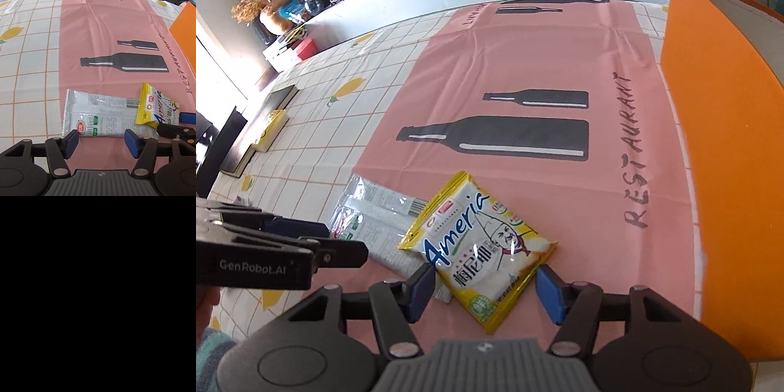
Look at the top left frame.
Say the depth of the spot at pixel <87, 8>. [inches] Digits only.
11.1

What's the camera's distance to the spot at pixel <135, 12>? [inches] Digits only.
12.6

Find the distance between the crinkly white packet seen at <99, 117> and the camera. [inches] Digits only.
6.9

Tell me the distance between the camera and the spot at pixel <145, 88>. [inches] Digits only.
7.7

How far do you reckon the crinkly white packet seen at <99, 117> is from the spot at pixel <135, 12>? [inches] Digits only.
12.6

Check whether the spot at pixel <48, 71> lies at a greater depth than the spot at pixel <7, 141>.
yep

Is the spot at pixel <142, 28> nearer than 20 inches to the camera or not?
yep

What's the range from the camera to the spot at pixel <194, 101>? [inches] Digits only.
9.2

